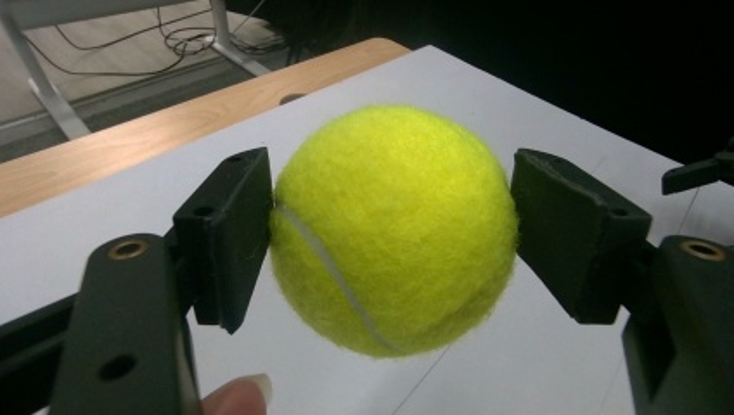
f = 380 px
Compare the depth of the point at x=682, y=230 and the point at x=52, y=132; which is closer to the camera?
The point at x=682, y=230 is closer to the camera.
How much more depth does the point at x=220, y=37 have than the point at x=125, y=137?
Roughly 1.45 m.
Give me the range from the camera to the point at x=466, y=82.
Its depth is about 0.52 m.
